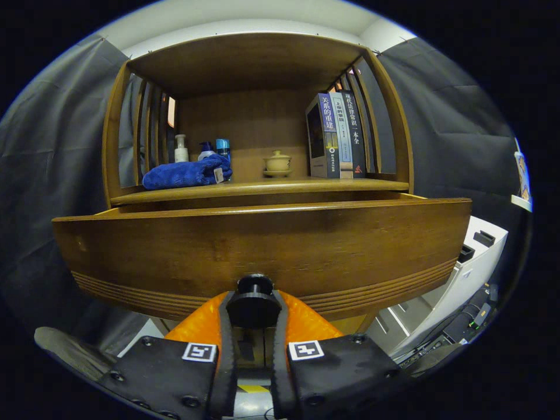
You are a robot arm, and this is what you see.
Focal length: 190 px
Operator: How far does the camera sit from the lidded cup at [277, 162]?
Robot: Maybe 54.1 centimeters.
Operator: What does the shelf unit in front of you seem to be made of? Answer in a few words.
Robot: Brown wood
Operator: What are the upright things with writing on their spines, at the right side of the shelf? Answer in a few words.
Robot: A row of books
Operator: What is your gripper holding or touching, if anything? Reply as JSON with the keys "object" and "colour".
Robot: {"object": "drawer knob", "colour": "black"}
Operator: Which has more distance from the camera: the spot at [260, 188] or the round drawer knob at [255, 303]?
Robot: The spot at [260, 188], I'd say.
